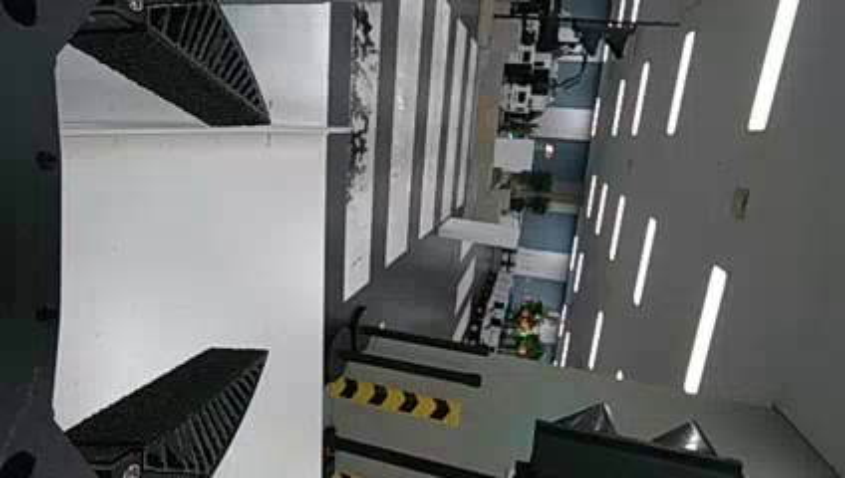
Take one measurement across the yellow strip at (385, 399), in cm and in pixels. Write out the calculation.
Physical span ≈ 78.2 cm
Opposite edges: (331, 387), (459, 415)
Apparent span = √((459 - 331)² + (415 - 387)²) = 131 px
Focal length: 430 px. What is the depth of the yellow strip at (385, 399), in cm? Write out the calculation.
Distance = focal length × physical span / apparent span = 430 × 78.2 / 131 = 256.7 cm
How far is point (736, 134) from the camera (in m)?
3.779
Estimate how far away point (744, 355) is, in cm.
312.7
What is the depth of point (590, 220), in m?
11.663
